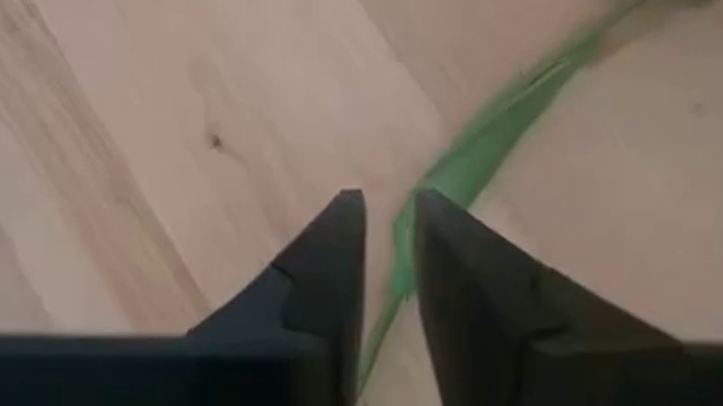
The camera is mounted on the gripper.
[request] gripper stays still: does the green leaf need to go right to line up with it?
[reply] No.
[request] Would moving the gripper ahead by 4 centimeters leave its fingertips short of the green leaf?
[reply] Yes.
